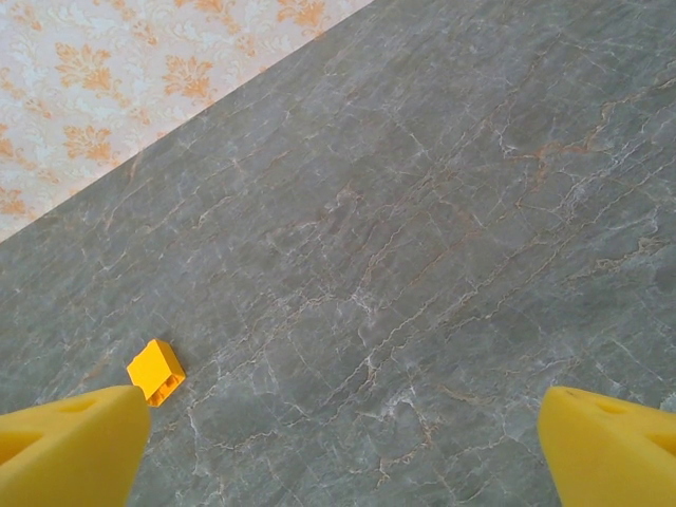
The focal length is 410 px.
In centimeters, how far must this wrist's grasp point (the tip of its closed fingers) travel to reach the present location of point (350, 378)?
16.7

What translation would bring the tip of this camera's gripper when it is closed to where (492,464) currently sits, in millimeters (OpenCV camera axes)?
(75, 72, 111)

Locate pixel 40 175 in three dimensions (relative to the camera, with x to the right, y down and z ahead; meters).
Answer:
(-0.356, -0.088, 0.482)

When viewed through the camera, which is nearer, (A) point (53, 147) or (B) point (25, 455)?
(B) point (25, 455)

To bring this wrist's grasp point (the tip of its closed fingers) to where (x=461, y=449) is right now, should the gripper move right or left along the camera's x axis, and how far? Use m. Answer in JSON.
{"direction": "right", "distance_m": 0.061}

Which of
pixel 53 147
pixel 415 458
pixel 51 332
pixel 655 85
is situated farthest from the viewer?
pixel 53 147

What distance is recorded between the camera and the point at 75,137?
1.496 feet

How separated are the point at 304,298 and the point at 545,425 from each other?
0.706 ft

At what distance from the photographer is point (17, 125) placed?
1.405 ft

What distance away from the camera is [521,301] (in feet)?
0.762

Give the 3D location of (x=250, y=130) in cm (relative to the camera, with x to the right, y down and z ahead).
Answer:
(-9.1, -11.9, 40.8)

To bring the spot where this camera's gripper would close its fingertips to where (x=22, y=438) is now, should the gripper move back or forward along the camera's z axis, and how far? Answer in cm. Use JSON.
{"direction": "back", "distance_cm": 2.2}

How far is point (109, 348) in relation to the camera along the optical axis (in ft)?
1.174

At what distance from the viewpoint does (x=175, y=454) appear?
0.283 metres

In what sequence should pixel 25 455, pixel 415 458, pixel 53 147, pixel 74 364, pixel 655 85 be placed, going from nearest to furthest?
1. pixel 25 455
2. pixel 415 458
3. pixel 655 85
4. pixel 74 364
5. pixel 53 147

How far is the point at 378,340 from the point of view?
0.845ft

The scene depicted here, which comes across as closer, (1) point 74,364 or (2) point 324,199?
(2) point 324,199

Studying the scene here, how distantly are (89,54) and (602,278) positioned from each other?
0.466 metres

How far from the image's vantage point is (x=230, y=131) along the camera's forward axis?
0.421 m

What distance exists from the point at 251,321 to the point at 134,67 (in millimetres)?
297

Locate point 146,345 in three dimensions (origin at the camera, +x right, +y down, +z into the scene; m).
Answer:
(-0.162, 0.079, 0.340)

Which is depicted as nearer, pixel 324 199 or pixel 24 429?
pixel 24 429

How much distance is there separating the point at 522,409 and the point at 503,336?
38mm

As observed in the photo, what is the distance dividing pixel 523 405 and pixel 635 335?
0.212ft

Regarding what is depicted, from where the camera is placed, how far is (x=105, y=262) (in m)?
0.415

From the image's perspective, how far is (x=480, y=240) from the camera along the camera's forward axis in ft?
0.847

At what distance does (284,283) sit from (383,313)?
0.274 ft
